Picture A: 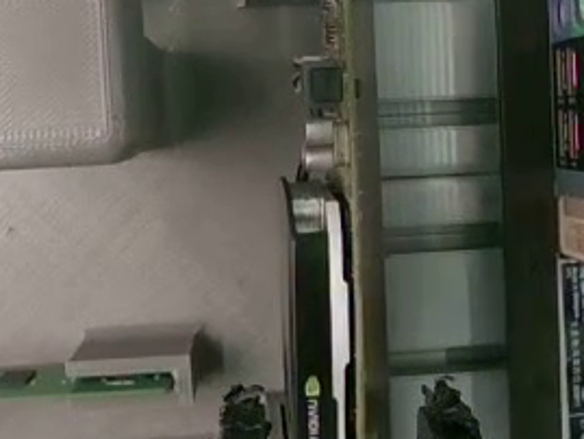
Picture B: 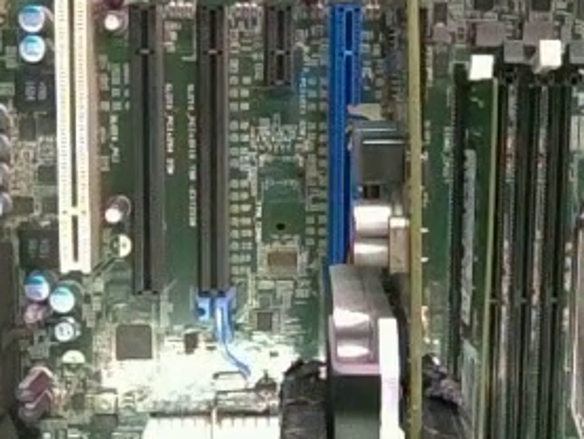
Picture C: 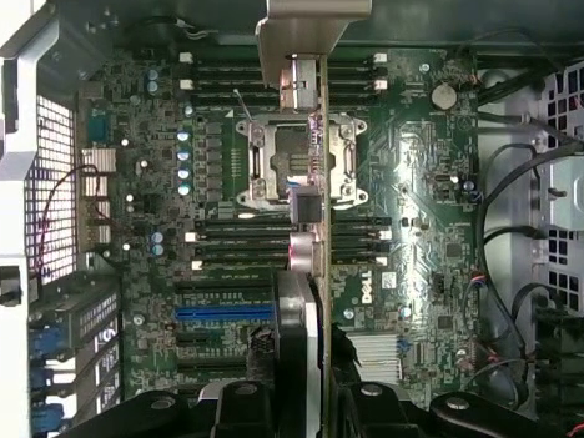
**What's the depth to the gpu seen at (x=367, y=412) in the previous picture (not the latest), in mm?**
133 millimeters

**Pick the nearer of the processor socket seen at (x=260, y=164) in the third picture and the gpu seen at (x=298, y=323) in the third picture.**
the gpu

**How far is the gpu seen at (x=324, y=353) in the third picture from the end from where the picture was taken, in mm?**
193 millimeters

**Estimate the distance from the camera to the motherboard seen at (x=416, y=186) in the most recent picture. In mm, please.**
395 millimeters

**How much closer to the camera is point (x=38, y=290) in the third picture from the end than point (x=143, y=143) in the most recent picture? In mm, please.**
109 millimeters

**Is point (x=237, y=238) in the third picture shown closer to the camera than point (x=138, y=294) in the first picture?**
nope

